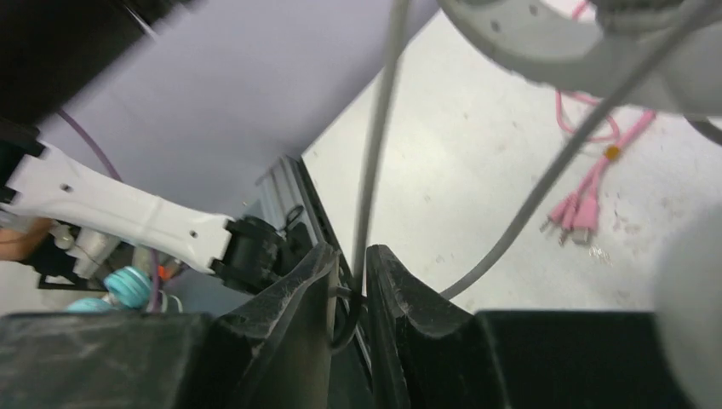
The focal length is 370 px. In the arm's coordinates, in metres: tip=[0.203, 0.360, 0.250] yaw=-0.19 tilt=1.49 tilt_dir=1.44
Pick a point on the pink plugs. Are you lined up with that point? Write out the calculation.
Pink plugs: at (578, 212)
Spot straight below the gripper: (540, 353)
Offset right in the image ~ 0.065 m
Offset up in the image ~ 0.110 m
Image right, in the arm's axes = (cos(yaw), sin(yaw)) = (cos(-0.19), sin(-0.19)) = (0.982, -0.189)
Image up, in the arm's axes = (-sin(yaw), cos(yaw)) = (0.189, 0.982)
Move = offset right * image right + offset up * image up = 0.065 * (0.982, -0.189) + 0.110 * (0.189, 0.982) = (0.085, 0.096) m
Target = tip + move = (0.203, 0.360) + (0.085, 0.096) = (0.288, 0.456) m
Distance to move = sqrt(0.085**2 + 0.096**2) = 0.128 m
Lined up (within 0.02 m)? 0.128 >= 0.02, so no
